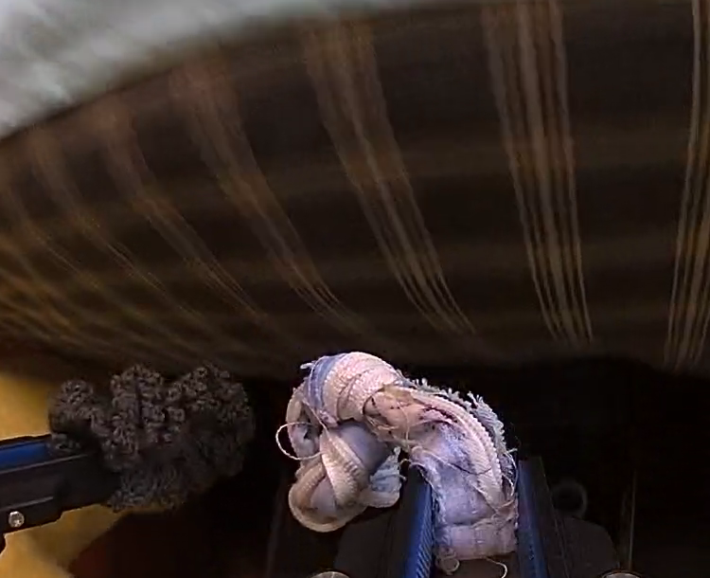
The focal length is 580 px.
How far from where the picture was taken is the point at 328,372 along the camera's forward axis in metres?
0.130

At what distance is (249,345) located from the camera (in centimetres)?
27.2

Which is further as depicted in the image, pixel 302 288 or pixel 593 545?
pixel 302 288

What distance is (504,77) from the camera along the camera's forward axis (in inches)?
4.43

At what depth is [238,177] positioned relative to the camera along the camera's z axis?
161 millimetres

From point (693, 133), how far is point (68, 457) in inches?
7.37

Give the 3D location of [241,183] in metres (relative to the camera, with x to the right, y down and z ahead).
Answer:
(-0.032, -0.030, 0.161)

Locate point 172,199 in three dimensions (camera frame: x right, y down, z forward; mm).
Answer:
(-58, -28, 176)

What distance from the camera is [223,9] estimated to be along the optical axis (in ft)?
0.415

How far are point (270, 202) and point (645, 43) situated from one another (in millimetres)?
107

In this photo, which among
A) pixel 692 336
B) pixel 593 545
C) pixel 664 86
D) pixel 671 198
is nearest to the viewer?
pixel 593 545

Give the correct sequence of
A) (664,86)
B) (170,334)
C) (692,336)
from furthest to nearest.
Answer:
(170,334), (692,336), (664,86)

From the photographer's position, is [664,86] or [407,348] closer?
[664,86]

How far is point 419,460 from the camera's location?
112 millimetres

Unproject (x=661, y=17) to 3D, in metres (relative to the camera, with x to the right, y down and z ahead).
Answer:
(0.054, -0.053, 0.090)

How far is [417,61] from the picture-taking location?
0.117 m

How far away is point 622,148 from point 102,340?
0.297 metres

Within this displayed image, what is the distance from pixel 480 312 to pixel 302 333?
84 millimetres

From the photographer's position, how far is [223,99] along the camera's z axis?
141 mm

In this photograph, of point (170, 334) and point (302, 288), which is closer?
point (302, 288)

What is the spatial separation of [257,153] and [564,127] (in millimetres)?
78

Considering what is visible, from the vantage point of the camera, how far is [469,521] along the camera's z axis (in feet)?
0.370

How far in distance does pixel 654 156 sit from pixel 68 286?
0.248 m
